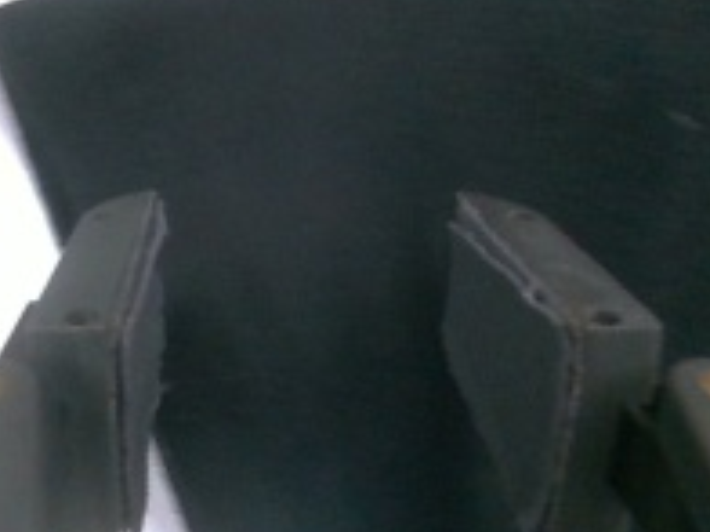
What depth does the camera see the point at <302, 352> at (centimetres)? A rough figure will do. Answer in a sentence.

The point at <302, 352> lies at roughly 13 centimetres from the camera.

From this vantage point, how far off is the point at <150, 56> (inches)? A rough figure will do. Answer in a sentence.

Relative to the camera, the point at <150, 56> sits at a depth of 6 inches.

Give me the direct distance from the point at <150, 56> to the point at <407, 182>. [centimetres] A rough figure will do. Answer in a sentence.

A straight line from the point at <150, 56> to the point at <407, 182> would be 6 centimetres long.

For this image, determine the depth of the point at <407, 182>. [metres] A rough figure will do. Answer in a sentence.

The camera is separated from the point at <407, 182> by 0.16 metres.

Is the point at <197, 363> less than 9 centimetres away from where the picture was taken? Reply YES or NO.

NO

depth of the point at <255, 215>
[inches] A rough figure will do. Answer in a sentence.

The point at <255, 215> has a depth from the camera of 6 inches.

